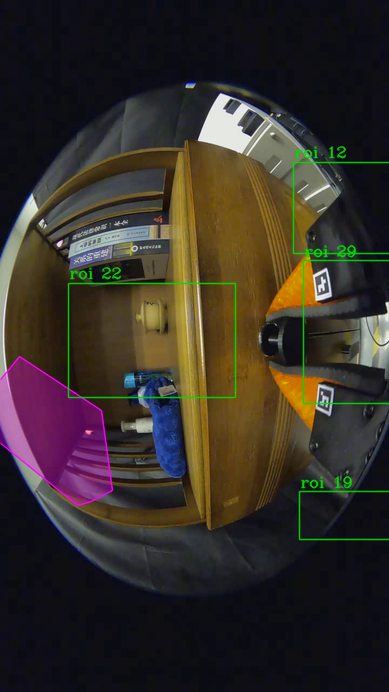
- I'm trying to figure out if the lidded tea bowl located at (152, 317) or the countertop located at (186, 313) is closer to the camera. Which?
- The countertop
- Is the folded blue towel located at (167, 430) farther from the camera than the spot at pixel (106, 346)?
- No
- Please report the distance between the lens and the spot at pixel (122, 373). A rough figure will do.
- 48 cm
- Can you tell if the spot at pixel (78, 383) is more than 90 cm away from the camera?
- No
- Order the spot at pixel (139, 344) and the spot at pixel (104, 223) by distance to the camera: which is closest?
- The spot at pixel (104, 223)
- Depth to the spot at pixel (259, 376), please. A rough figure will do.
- 15 cm
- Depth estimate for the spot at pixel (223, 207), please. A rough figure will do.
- 14 cm
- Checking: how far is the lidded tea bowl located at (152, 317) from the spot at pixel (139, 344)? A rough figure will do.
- 13 cm
